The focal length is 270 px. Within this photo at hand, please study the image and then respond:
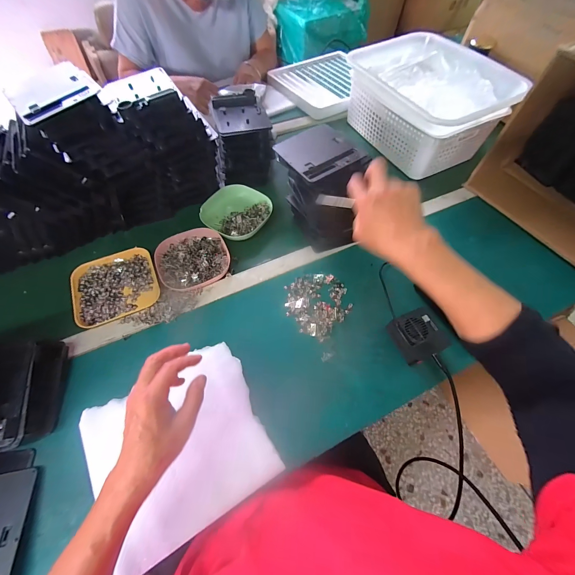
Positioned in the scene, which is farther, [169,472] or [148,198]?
[148,198]

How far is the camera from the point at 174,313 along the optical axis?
490 millimetres

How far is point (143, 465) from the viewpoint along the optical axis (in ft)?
0.826

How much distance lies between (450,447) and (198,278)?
1.119 metres

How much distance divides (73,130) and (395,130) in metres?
0.670

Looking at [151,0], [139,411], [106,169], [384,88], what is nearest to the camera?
[139,411]

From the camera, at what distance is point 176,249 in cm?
53.7

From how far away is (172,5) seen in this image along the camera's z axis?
75.4cm

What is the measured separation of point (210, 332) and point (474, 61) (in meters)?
0.884

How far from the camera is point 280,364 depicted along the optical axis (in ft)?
1.478

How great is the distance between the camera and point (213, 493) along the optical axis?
360 mm

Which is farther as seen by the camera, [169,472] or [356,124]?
[356,124]

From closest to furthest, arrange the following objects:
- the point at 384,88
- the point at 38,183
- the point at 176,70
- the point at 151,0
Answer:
1. the point at 38,183
2. the point at 384,88
3. the point at 151,0
4. the point at 176,70

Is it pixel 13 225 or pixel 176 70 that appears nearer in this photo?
pixel 13 225

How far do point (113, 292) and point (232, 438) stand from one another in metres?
0.349

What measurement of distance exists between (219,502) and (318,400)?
188 mm

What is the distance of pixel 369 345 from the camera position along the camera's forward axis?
470 millimetres

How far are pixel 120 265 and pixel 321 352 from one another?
429mm

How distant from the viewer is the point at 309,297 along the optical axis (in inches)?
20.00

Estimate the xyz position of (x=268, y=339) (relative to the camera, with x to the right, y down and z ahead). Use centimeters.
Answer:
(-3.2, 9.0, 46.9)

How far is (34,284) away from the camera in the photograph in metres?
0.535

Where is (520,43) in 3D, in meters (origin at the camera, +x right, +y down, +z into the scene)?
(0.634, -0.663, 0.734)

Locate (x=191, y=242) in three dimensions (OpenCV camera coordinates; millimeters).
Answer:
(-193, -90, 541)
